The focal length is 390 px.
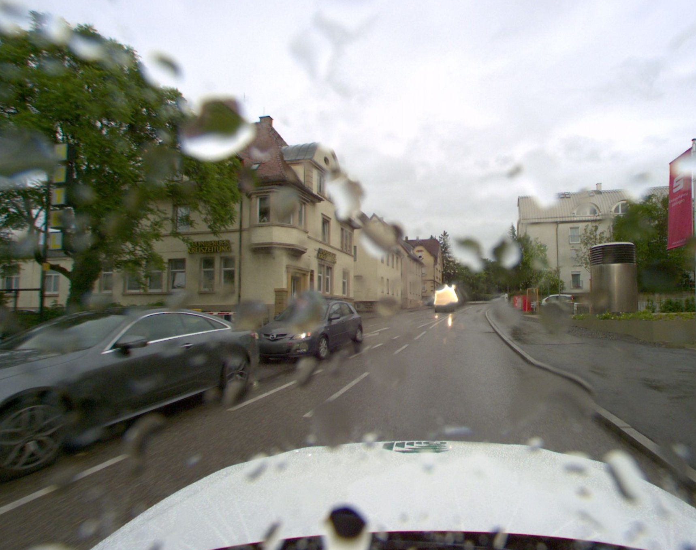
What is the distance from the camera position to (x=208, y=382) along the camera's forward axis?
19.9ft

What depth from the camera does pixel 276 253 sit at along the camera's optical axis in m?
23.2

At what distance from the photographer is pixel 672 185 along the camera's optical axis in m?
11.6

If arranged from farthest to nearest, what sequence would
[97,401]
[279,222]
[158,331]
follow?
[279,222] > [158,331] > [97,401]

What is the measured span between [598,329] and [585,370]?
351 inches

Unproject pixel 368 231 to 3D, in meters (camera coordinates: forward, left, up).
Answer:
(40.26, -2.37, 4.31)

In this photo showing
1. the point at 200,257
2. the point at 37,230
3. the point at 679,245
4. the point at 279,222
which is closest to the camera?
the point at 679,245

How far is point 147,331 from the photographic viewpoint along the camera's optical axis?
5665mm

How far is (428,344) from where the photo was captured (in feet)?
39.2

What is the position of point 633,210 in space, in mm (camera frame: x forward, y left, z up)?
(38902, -31162, 7018)

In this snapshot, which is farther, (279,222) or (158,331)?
(279,222)

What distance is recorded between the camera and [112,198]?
1486 centimetres

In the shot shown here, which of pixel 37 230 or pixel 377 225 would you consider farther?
pixel 377 225

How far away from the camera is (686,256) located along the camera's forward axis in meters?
34.2

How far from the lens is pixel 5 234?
19.1 metres

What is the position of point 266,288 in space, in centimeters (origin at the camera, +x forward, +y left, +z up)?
(2326, 442, -78)

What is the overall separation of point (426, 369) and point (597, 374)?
10.6 feet

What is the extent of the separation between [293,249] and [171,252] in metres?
7.87

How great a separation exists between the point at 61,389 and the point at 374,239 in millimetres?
36474

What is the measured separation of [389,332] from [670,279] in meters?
45.7

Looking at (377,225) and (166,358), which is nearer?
(166,358)

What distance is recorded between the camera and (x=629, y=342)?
10339mm

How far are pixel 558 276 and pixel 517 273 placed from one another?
4786 millimetres
